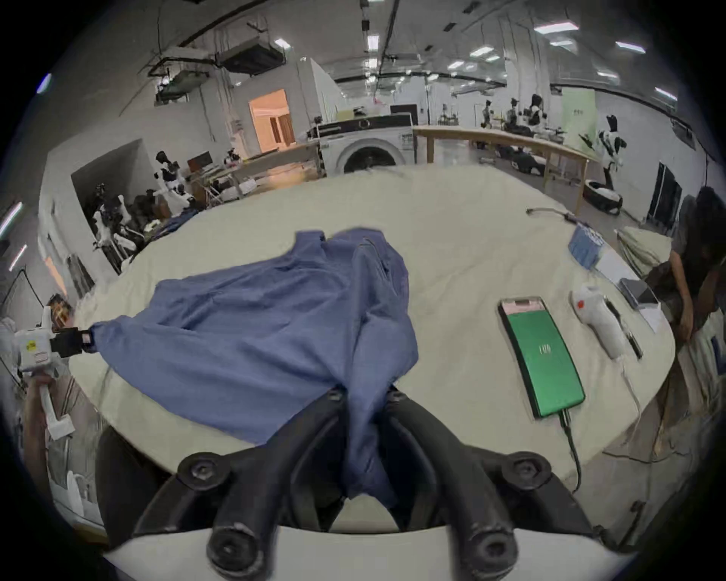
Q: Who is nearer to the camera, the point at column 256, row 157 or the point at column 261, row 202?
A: the point at column 261, row 202
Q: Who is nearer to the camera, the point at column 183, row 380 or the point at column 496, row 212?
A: the point at column 183, row 380
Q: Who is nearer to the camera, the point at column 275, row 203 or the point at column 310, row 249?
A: the point at column 310, row 249
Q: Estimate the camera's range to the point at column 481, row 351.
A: approximately 0.218 m
